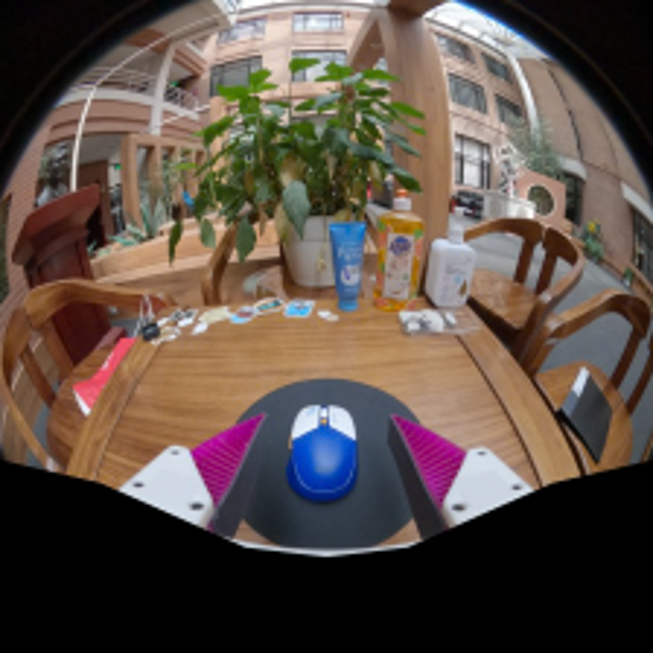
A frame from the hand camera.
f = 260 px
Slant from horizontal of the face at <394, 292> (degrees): 88
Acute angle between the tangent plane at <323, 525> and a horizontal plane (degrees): 1
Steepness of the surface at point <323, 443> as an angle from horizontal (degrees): 3
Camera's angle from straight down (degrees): 57
